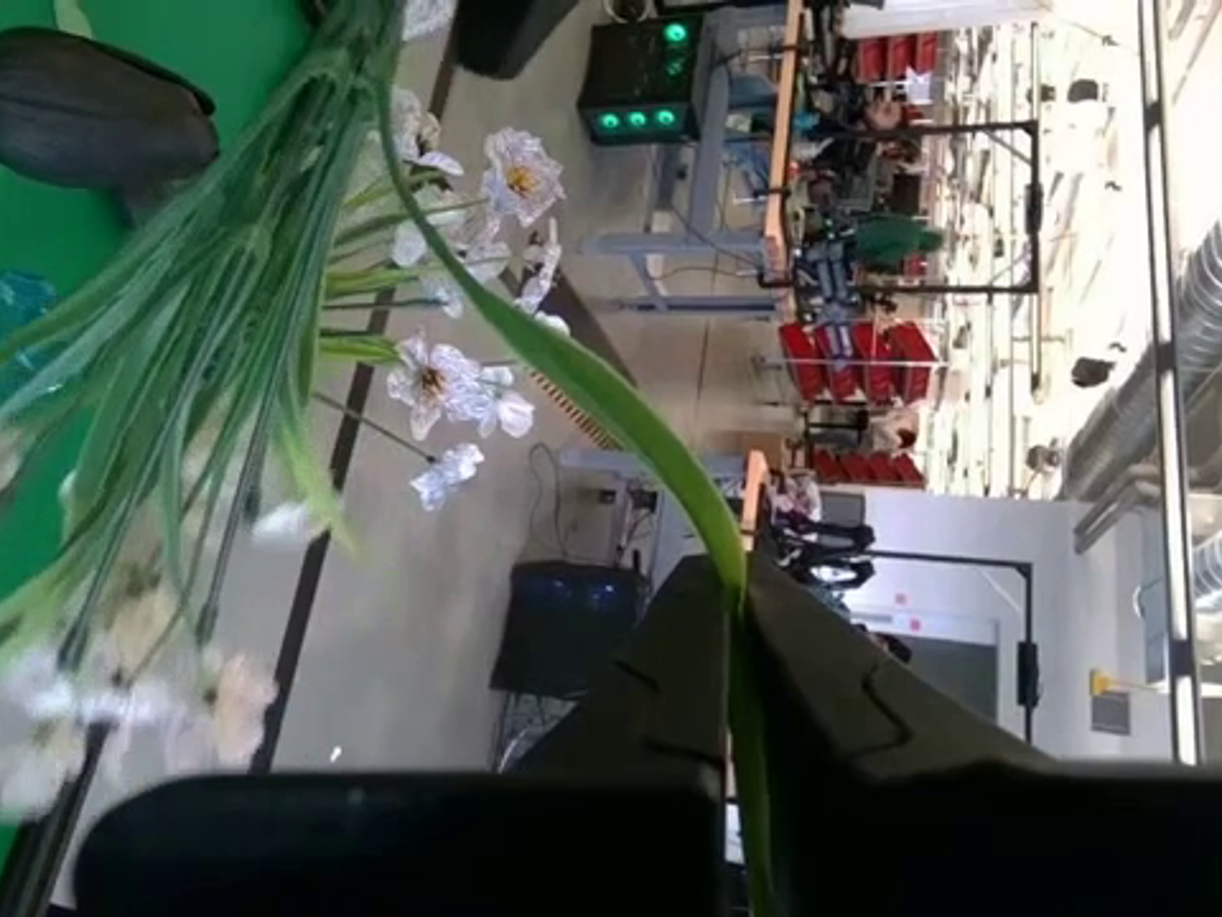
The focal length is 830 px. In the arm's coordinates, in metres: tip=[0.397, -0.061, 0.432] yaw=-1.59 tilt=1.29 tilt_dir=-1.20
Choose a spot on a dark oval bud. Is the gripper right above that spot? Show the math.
Dark oval bud: pixel (87, 110)
Spot straight below the gripper: left of the image
Gap right in the image ≈ 0.020 m
Gap up in the image ≈ 0.089 m
Image right, in the arm's axes = (cos(yaw), sin(yaw)) = (cos(-1.59), sin(-1.59)) = (-0.019, -1.000)
Image up, in the arm's axes = (-sin(yaw), cos(yaw)) = (1.000, -0.019)
Move = gap right × image right + gap up × image up = 0.020 × (-0.019, -1.000) + 0.089 × (1.000, -0.019) = (0.089, -0.022) m
Goal = tip + move = (0.397, -0.061) + (0.089, -0.022) = (0.486, -0.083) m
Length of the move = √(0.089² + (-0.022)²) = 0.092 m
Lined up (within 0.02 m)? 0.092 ≥ 0.02, so no
